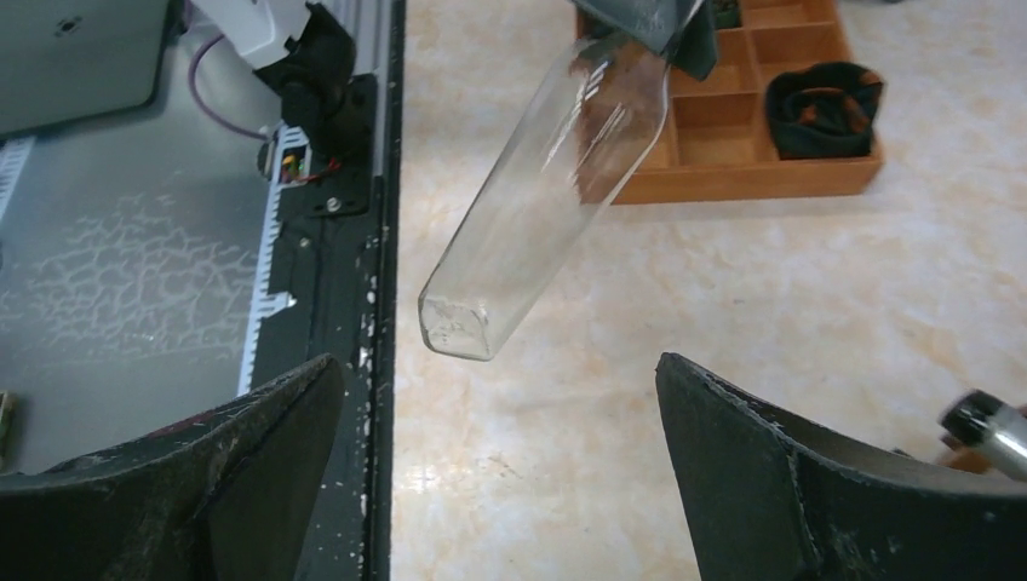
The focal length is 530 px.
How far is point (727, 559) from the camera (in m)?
0.103
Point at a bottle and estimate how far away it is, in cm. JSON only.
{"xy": [590, 126], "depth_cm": 25.2}
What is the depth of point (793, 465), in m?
0.079
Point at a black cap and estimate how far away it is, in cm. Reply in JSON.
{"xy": [968, 416], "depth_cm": 26.3}
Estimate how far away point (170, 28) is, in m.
0.729
